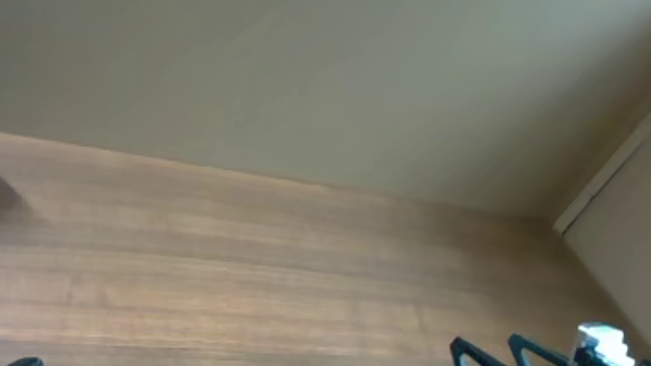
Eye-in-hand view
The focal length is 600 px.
[INFO] depth reading for the beige back wall at (308, 11): 86.7 cm
[INFO] depth reading for the point at (160, 182): 92.1 cm
[INFO] depth reading for the point at (597, 150): 117.7 cm
